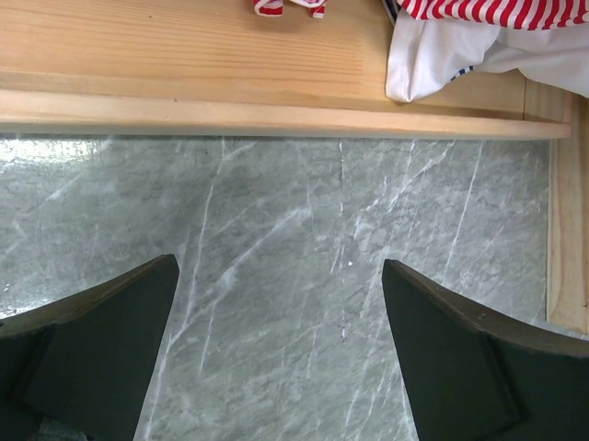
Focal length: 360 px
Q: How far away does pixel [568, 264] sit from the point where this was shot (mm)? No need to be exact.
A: It's about 498 mm away.
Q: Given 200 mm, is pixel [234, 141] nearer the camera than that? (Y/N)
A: N
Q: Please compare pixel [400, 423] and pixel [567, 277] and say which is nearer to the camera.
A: Pixel [400, 423] is closer to the camera.
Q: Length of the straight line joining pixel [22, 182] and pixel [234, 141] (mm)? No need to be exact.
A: My estimate is 141 mm.
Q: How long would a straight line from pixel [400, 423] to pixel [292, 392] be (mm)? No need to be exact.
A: Approximately 162 mm.
